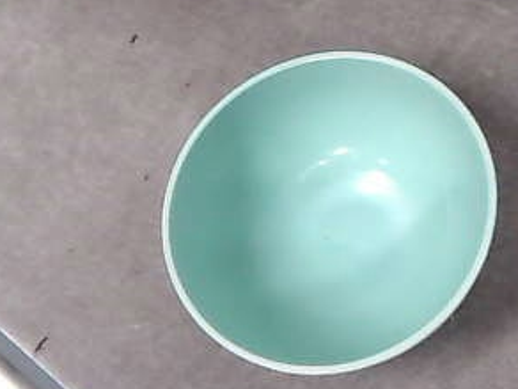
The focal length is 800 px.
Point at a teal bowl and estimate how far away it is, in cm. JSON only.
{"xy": [330, 214], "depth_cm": 33.7}
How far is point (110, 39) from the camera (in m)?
0.406
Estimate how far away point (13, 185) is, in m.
0.399
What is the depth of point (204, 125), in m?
0.309
